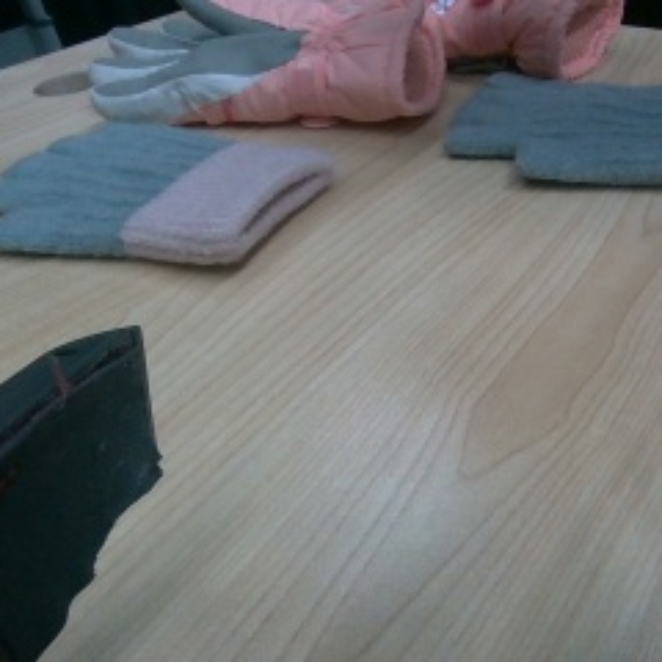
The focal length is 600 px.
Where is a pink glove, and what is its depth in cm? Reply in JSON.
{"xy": [553, 34], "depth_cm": 30.2}
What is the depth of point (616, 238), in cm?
22.0
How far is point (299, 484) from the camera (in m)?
0.150
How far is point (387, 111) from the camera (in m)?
0.288
